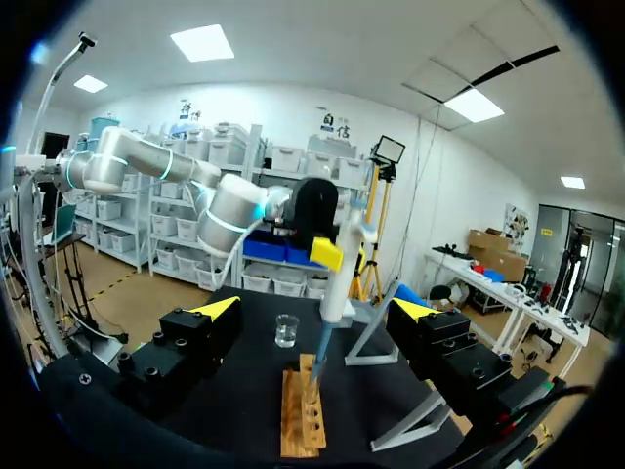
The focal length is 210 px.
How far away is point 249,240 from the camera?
187.2cm

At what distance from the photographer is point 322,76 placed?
1952mm

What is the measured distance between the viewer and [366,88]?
2.044 m

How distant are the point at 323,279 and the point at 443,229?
1.960m

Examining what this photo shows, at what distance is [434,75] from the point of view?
1381mm

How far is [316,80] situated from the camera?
81.43 inches

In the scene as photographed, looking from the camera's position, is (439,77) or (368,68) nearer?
(439,77)

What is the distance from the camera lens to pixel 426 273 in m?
2.709

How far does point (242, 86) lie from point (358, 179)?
1996 mm

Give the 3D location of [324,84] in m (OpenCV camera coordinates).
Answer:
(0.098, -1.804, 2.142)

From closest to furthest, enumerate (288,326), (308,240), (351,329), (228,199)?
(308,240) → (228,199) → (288,326) → (351,329)

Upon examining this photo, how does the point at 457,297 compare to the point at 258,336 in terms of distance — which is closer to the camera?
the point at 258,336

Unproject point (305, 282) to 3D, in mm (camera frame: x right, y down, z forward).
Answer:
(-122, 566, 2082)

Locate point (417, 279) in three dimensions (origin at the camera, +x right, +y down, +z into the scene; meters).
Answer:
(1.507, 0.777, 2.764)

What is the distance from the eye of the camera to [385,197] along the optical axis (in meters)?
2.090

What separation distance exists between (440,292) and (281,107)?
2729 mm

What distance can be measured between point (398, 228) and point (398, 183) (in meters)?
0.594

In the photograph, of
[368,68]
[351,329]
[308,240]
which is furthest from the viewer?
[368,68]

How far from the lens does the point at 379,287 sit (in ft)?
7.380

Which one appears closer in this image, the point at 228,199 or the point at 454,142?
the point at 228,199

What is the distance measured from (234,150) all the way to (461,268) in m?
2.662

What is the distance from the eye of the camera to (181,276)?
75.42 inches

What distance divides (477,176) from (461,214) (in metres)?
0.772
